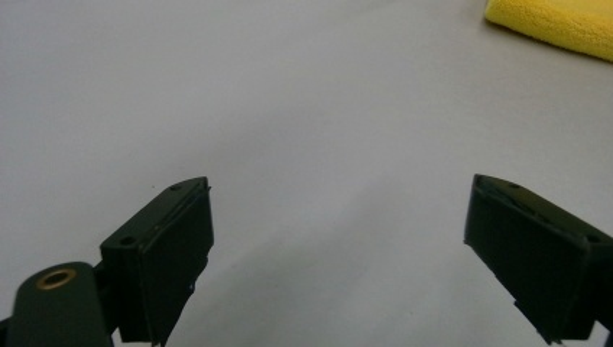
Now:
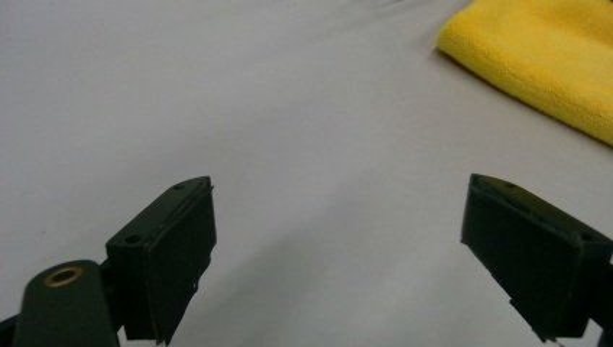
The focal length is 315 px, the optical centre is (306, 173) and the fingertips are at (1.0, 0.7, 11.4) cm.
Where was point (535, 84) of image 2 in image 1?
[607, 35]
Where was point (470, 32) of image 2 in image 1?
[525, 1]
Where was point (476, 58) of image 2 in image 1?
[536, 24]
